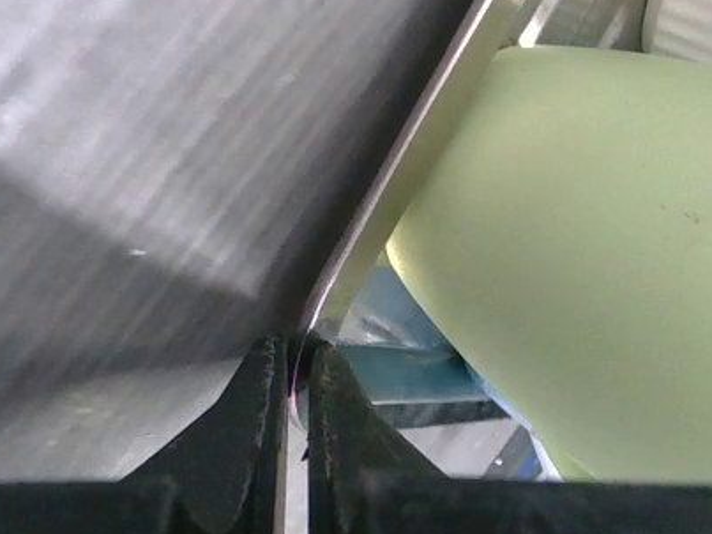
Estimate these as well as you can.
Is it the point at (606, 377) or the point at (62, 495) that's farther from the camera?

The point at (606, 377).

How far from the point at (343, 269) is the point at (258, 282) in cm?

~1.9 cm.

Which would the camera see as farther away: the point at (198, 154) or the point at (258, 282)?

The point at (258, 282).

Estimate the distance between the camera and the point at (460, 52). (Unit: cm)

~14.4 cm.

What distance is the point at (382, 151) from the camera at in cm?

~15.4 cm.

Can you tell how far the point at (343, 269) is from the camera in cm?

~15.3 cm.

